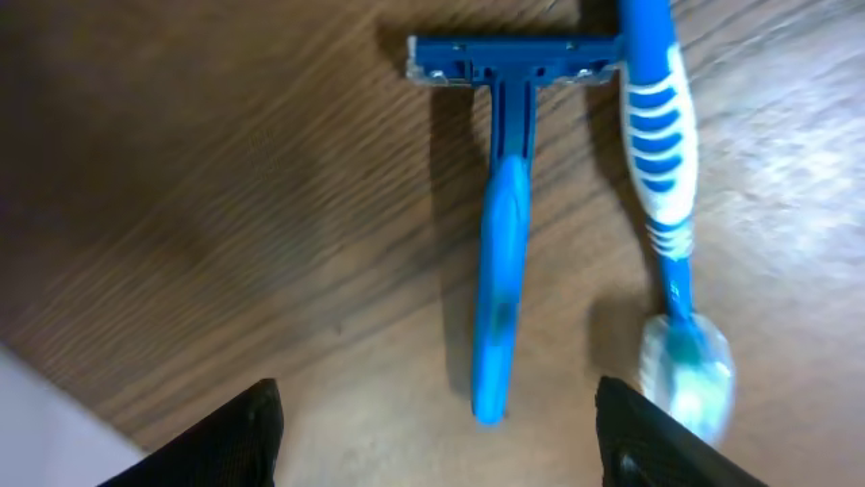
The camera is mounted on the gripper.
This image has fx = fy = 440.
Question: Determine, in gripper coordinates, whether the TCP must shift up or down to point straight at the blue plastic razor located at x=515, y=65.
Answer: It's up in the gripper's frame.

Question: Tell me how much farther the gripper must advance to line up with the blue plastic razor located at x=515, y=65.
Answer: About 3.1 centimeters.

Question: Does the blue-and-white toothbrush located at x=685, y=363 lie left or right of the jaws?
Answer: right

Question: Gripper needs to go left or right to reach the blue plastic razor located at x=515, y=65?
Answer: Pretty sure it's right.

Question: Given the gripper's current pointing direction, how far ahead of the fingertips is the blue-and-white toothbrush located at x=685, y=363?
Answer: The blue-and-white toothbrush located at x=685, y=363: 2.2 centimeters.

